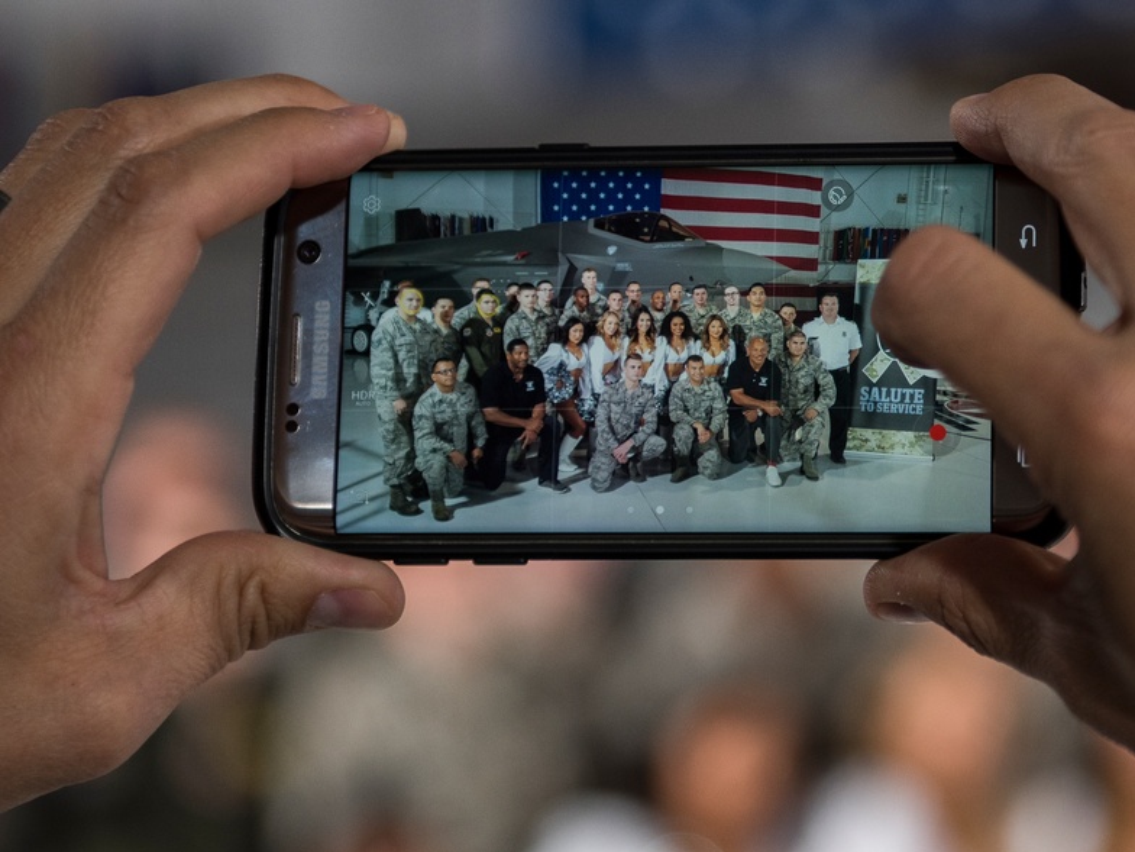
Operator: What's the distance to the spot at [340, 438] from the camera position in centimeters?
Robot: ~24.7 cm
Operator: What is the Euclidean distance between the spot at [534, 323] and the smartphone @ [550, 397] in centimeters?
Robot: ~1.4 cm
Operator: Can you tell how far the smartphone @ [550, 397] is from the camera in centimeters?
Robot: ~24.9 cm
